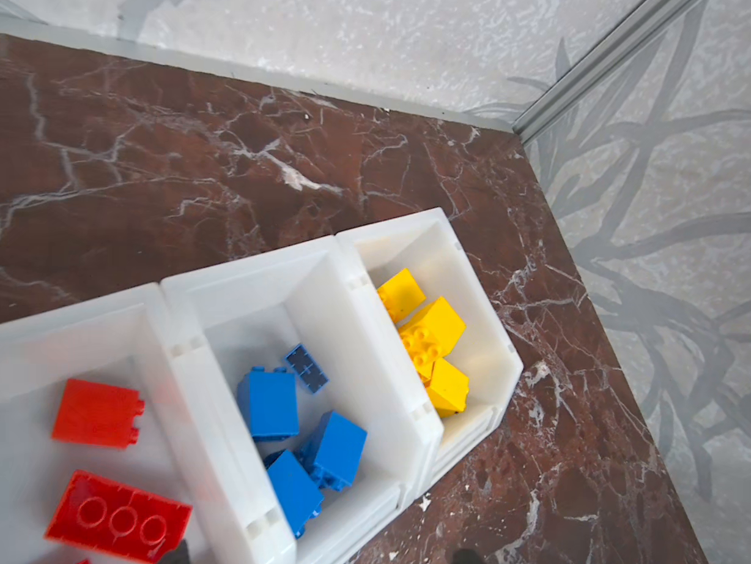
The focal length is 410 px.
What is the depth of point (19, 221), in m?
0.263
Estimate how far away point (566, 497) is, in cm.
42.5
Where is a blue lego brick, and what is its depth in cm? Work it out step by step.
Location: (332, 450)
Endpoints: (314, 481), (355, 424)
Span in pixels = sqrt((355 - 314)^2 + (481 - 424)^2) = 70 px
Actual span: about 4.6 cm
Distance from the camera = focal length * actual span / span in pixels = 410 * 4.6 / 70 = 26.9 cm
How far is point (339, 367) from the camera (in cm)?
30.3
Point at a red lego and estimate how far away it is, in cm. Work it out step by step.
Location: (112, 518)
Endpoints: (60, 503), (179, 542)
Span in pixels = sqrt((179 - 60)^2 + (542 - 503)^2) = 125 px
Actual span: about 6.3 cm
Distance from the camera = focal length * actual span / span in pixels = 410 * 6.3 / 125 = 20.7 cm
